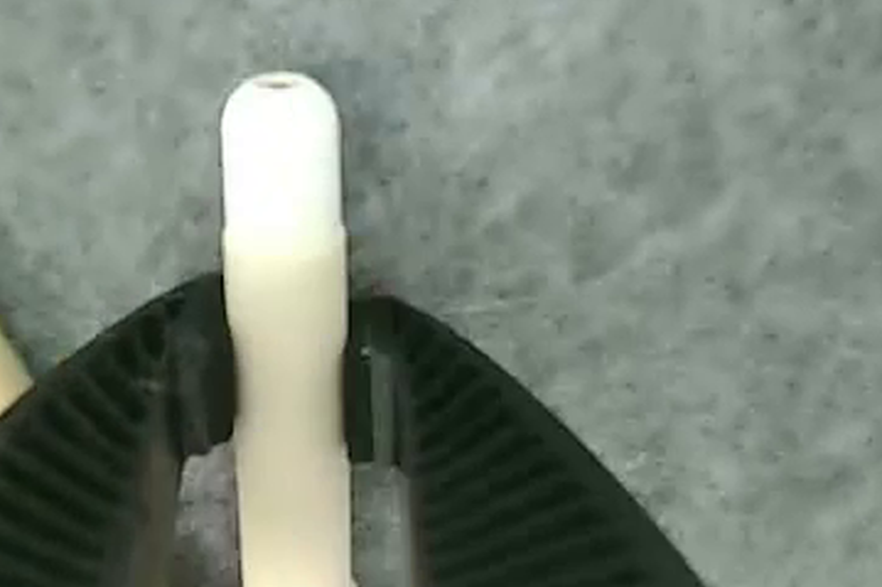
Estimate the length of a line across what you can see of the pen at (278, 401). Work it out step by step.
True size ≈ 1.1 cm
Endpoints: (239, 403), (342, 398)
Size in the image = √((342 - 239)² + (403 - 398)²) = 103 px
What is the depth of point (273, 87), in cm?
10.8
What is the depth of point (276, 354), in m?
0.112
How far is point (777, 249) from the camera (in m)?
0.124
